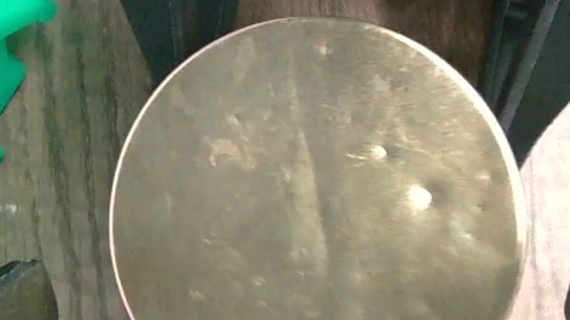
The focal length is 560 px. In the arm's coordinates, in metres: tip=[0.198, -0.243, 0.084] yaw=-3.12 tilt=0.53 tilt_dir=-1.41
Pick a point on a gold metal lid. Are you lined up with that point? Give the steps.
Gold metal lid: pixel (320, 226)
Where the gripper would land: (318, 273)
Offset right in the image ≈ 0.001 m
Offset up in the image ≈ 0.009 m
Image right, in the arm's axes = (cos(yaw), sin(yaw)) = (cos(-3.12), sin(-3.12)) = (-1.000, -0.022)
Image up, in the arm's axes = (-sin(yaw), cos(yaw)) = (0.022, -1.000)
Move = offset right · image right + offset up · image up = 0.001 · (-1.000, -0.022) + 0.009 · (0.022, -1.000) = (-0.001, -0.009) m
Goal = tip + move = (0.198, -0.243) + (-0.001, -0.009) = (0.197, -0.252) m
Distance to move = √((-0.001)² + (-0.009)²) = 0.009 m
Lined up (within 0.02 m)? 0.009 < 0.02, so yes
